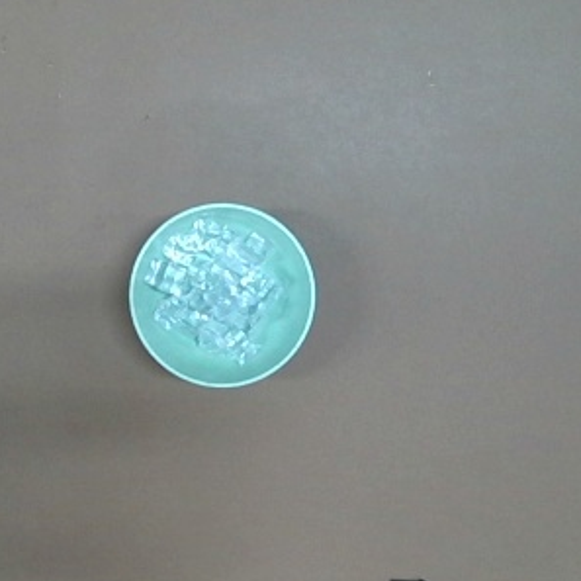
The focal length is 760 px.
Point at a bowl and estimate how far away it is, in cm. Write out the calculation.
Pixel: (222, 298)
Edges: (128, 296), (315, 296)
Span in pixels = 315 − 128 = 187 px
Physical span ≈ 13.7 cm
Depth = focal length × physical span ÷ span in pixels = 760 × 13.7 ÷ 187 = 55.7 cm
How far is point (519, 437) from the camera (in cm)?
61.7
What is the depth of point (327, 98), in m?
0.575
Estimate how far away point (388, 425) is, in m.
0.617
